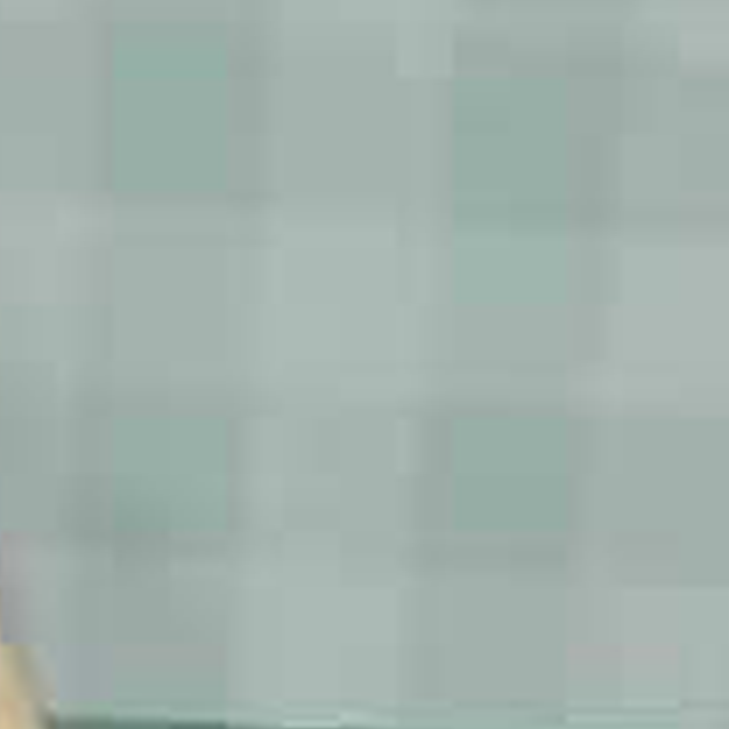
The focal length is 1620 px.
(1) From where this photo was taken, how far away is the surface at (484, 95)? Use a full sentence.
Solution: Measured from the camera, the surface at (484, 95) is 0.403 m away.
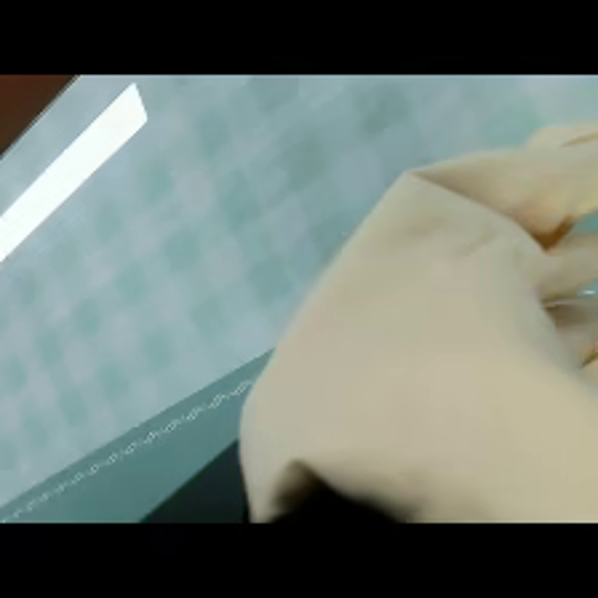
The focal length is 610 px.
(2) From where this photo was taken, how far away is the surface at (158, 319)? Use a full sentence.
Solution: Measured from the camera, the surface at (158, 319) is 0.675 m away.
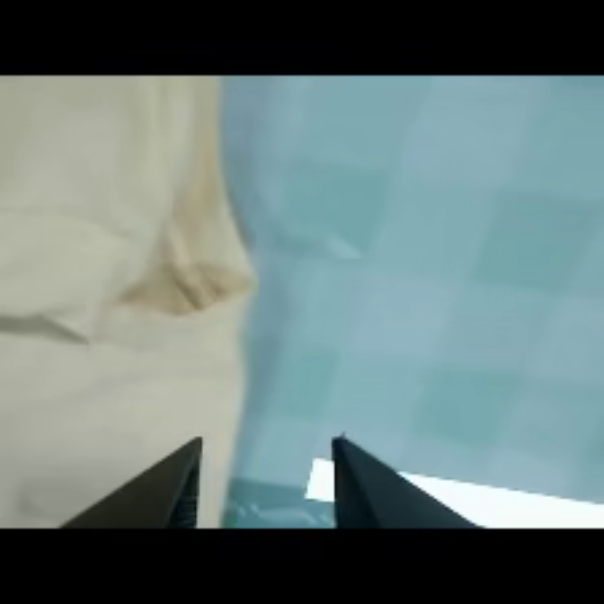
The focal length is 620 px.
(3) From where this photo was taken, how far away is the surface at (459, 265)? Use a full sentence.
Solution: Measured from the camera, the surface at (459, 265) is 0.262 m away.
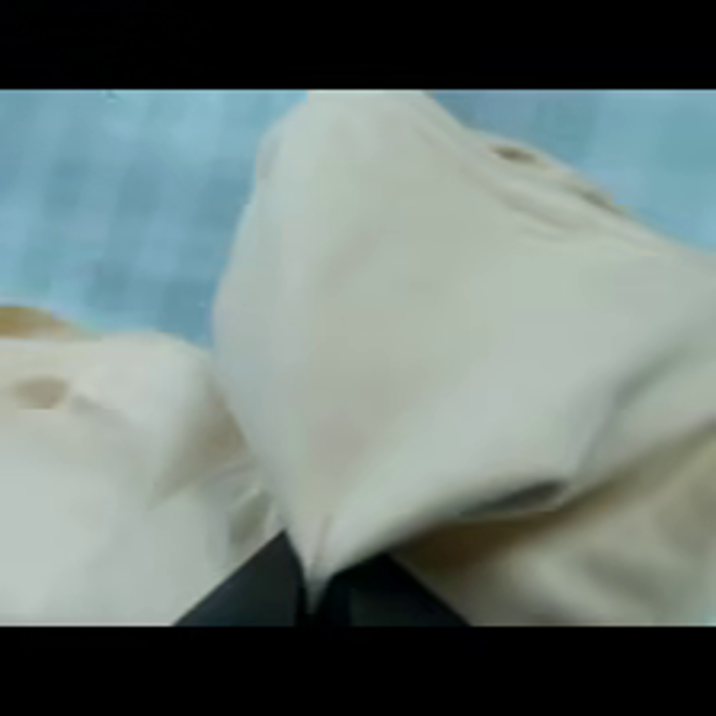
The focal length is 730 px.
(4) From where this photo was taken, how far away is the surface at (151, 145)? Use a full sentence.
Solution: Measured from the camera, the surface at (151, 145) is 0.600 m away.
